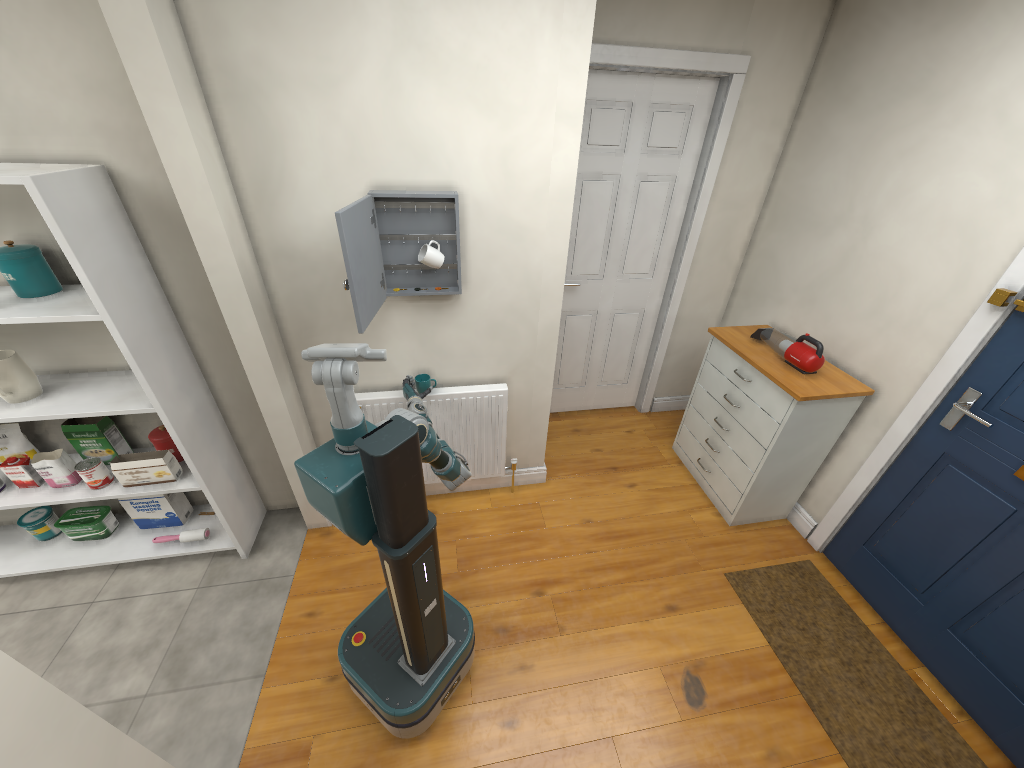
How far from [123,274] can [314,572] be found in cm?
139.0

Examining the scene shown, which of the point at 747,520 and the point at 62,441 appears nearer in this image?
the point at 62,441

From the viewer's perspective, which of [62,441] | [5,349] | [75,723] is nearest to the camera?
[75,723]

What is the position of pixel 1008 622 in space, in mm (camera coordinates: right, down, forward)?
(1687, 811, 1346)

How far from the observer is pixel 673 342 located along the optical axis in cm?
265.9

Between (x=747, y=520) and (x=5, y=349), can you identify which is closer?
(x=5, y=349)

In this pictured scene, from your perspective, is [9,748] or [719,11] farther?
[719,11]

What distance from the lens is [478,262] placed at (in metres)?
1.575

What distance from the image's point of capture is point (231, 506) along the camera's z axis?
1.777 metres

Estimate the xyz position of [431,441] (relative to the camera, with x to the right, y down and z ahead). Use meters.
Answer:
(-0.231, 0.165, 1.135)

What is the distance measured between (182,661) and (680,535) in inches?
88.14

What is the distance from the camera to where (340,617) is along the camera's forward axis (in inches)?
66.10

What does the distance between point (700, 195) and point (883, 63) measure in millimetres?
772

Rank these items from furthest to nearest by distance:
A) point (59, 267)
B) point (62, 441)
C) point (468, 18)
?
point (62, 441) > point (59, 267) > point (468, 18)

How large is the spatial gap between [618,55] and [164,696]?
309.9 centimetres

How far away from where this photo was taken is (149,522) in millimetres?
1860

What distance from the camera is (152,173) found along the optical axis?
1.243m

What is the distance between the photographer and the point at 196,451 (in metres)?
1.558

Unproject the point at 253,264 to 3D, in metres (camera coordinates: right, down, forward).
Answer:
(-0.918, -0.425, 1.408)

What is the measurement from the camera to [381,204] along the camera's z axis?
1383 mm

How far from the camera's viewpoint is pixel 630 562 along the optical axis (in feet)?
6.361

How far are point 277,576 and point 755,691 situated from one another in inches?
80.65

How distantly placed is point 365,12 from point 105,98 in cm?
78.2
